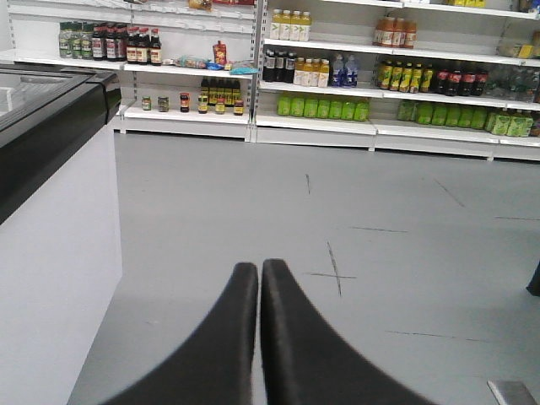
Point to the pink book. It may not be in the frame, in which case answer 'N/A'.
N/A
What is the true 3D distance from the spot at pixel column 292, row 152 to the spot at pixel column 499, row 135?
1.61 meters
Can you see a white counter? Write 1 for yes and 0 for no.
1
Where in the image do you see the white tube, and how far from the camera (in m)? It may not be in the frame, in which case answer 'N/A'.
N/A
